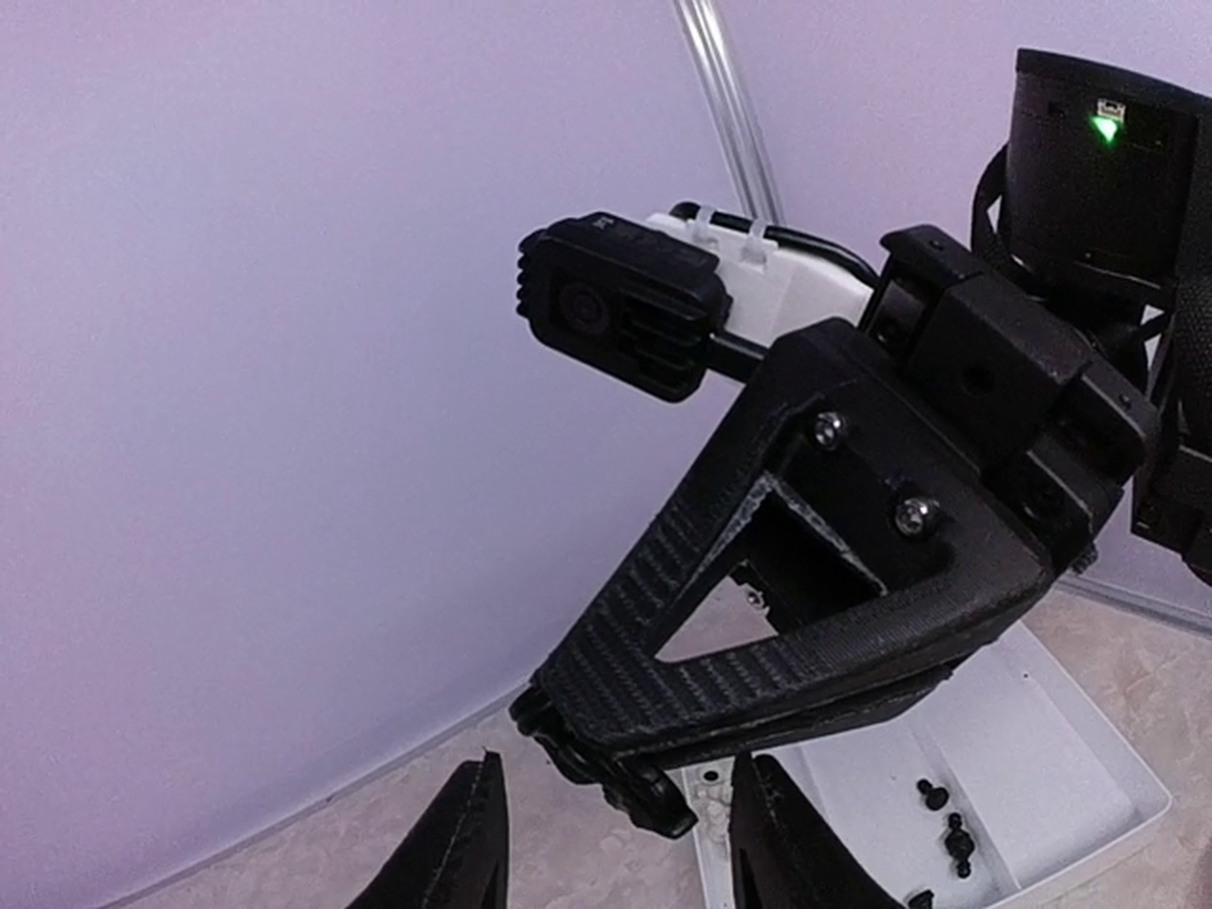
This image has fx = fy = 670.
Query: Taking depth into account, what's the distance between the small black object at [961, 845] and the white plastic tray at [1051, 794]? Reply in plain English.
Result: 2.8in
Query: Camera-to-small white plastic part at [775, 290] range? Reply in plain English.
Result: Approximately 6.1in.
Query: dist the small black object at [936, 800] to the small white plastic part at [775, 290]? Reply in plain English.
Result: Roughly 13.8in.
